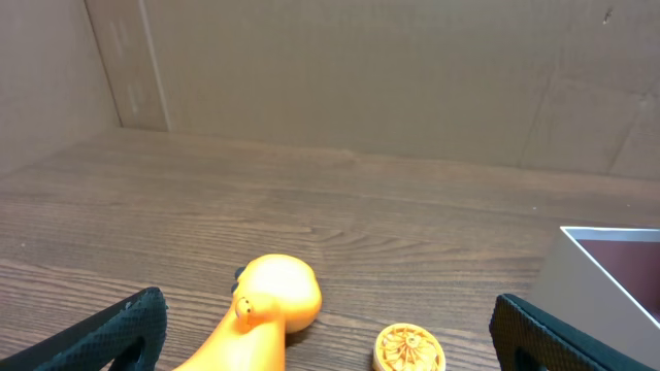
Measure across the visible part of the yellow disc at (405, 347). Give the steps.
Real size: about 4.9 cm
Endpoints: (374, 347), (440, 347)
Size in pixels = 440 - 374 = 66 px
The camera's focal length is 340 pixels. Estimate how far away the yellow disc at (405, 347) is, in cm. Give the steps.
Distance from the camera = focal length * real size / size in pixels = 340 * 4.9 / 66 = 25.2 cm
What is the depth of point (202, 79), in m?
0.596
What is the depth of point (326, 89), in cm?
57.0
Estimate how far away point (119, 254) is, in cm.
35.8
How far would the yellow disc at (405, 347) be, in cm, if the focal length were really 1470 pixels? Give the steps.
Distance from the camera = focal length * real size / size in pixels = 1470 * 4.9 / 66 = 109.1 cm
